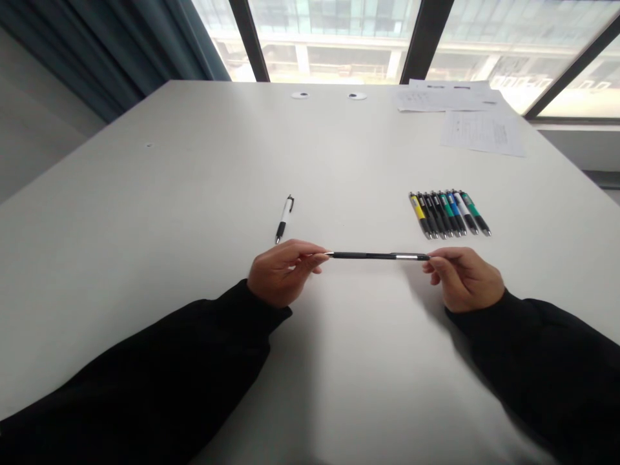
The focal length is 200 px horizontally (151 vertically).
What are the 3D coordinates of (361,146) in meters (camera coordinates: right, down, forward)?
(0.137, -0.301, 0.518)

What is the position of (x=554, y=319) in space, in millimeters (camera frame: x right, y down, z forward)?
(267, 128, 182)

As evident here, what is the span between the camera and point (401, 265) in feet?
1.002

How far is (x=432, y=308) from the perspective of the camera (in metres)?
0.263

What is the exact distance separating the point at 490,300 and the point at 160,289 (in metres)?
0.511

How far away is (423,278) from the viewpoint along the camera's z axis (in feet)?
0.948

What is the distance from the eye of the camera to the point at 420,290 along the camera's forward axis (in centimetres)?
28.0

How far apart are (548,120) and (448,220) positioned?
5.844 feet

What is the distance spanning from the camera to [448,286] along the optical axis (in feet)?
0.717

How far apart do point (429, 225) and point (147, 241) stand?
0.528 m

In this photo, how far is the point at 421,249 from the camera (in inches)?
12.15

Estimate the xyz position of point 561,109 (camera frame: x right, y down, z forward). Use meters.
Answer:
(1.773, -1.162, 1.157)

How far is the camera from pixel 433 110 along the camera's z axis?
1.941ft

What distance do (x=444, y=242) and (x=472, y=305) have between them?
152mm

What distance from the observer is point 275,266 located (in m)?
0.234

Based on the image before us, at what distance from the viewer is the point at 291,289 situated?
239 millimetres
